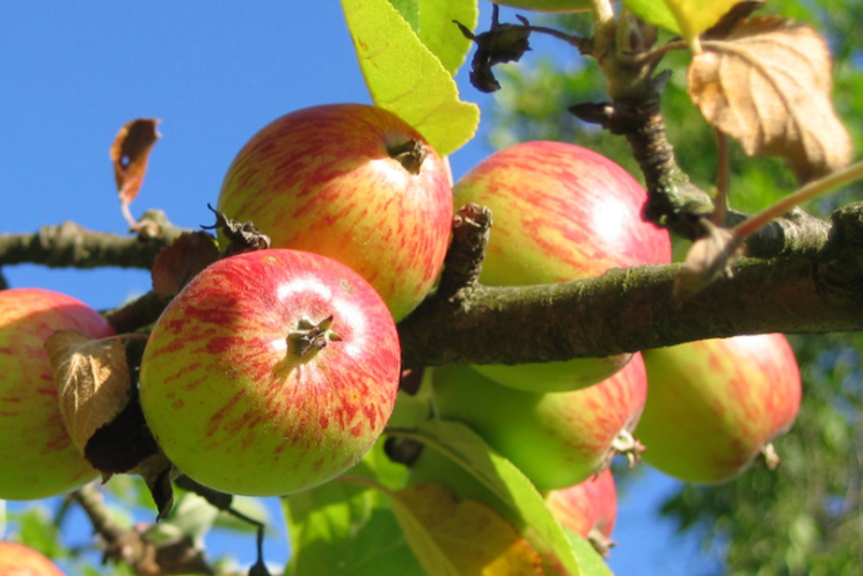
* **distance the ripe apple with red stripes near x=270, y=372 to the surface at x=323, y=376:** 13 mm
* **3D distance between the surface at x=75, y=372 and the surface at x=683, y=311:** 160 mm
* **depth reading for the ripe apple with red stripes near x=270, y=372:** 335 mm
* **depth at the surface at x=75, y=372:** 371 mm
* **the surface at x=323, y=376 depth:** 340 mm
* **depth of the surface at x=683, y=311:** 370 mm
